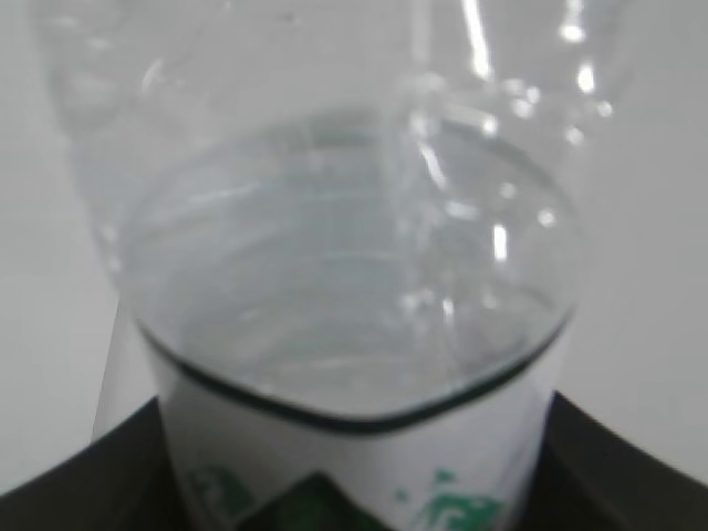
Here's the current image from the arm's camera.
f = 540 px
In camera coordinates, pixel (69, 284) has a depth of 0.475 m.
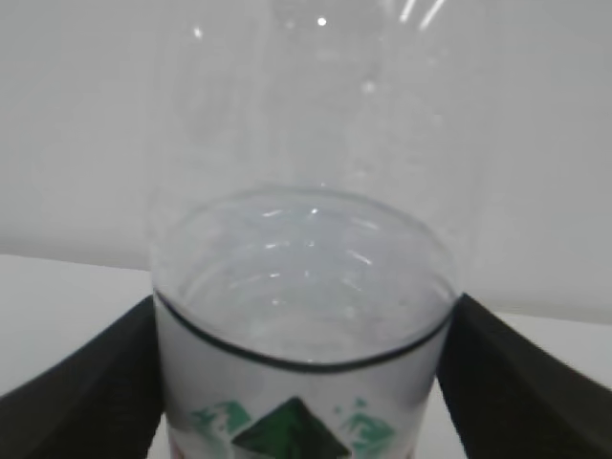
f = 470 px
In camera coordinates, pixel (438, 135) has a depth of 0.254 m.
